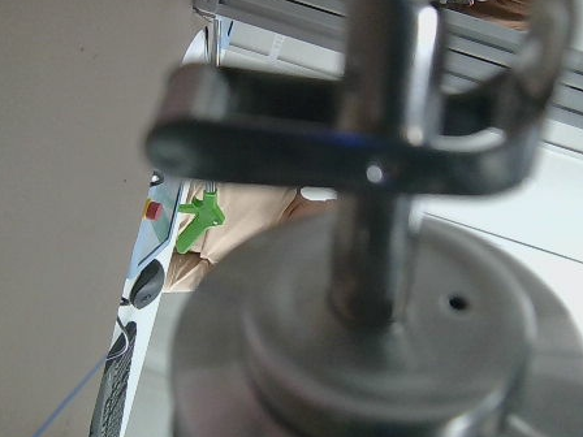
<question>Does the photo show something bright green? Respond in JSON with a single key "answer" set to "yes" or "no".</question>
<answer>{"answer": "yes"}</answer>
<question>Quick one: depth of the surface at 178,126? Report lengths in centimeters. Round it.</question>
<answer>approximately 11 cm</answer>
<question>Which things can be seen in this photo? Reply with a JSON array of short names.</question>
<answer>["round metal part with a rod", "curved metal bracket", "green plastic part", "red button on a yellow base", "computer mouse", "keyboard", "thin cable", "brown cardboard or paper"]</answer>
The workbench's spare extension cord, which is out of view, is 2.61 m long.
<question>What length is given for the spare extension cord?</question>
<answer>2.61 m</answer>
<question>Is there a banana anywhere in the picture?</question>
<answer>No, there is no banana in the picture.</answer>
<question>By what amount is the surface at 465,275 deeper than the surface at 352,138? Report lengths in centimeters. Round it.</question>
<answer>approximately 3 cm</answer>
